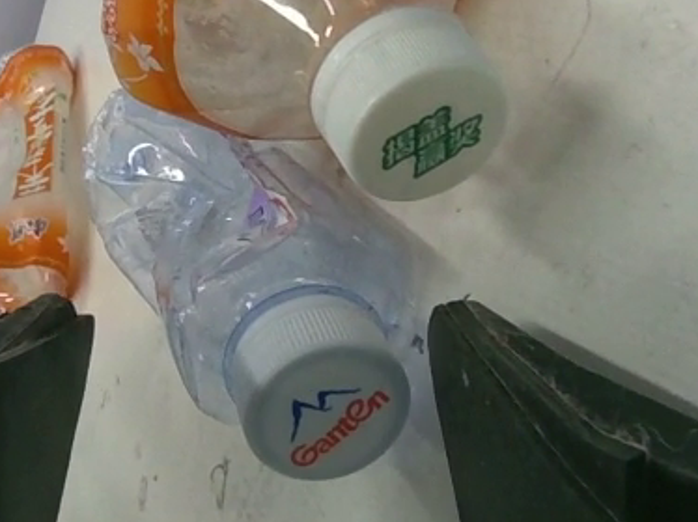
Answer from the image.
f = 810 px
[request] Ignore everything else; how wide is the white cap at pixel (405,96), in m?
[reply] Approx. 0.028m
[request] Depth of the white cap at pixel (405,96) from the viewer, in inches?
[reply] Approx. 5.0in
